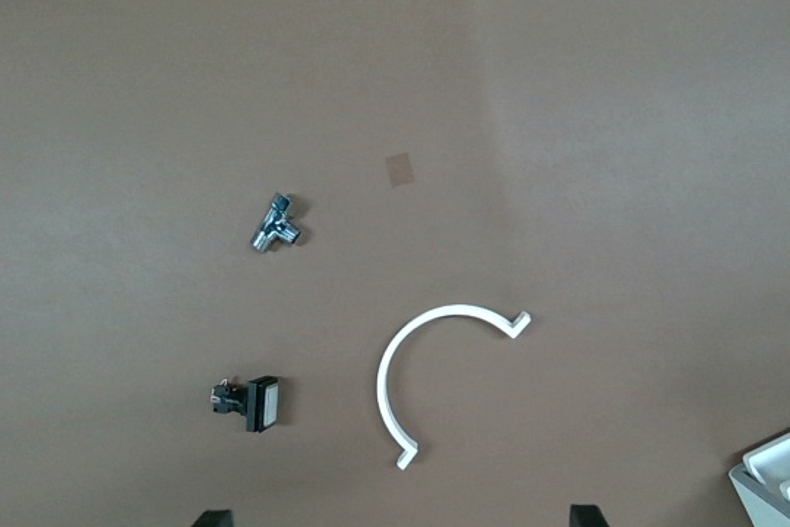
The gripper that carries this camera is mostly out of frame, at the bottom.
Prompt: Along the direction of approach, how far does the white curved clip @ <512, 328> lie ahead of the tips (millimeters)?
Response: roughly 392 mm

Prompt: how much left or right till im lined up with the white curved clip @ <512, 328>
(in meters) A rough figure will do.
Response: right: 0.08 m

